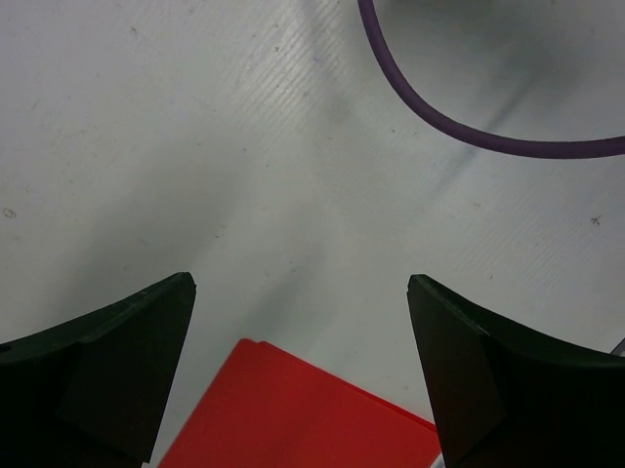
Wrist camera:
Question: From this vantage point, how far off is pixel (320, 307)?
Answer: 28.3cm

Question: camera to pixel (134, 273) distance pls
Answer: 25.2cm

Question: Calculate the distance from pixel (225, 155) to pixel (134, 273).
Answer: 9.9cm

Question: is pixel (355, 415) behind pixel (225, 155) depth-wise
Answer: yes

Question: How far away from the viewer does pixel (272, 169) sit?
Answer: 25.0cm

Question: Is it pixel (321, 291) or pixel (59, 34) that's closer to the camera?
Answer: pixel (59, 34)

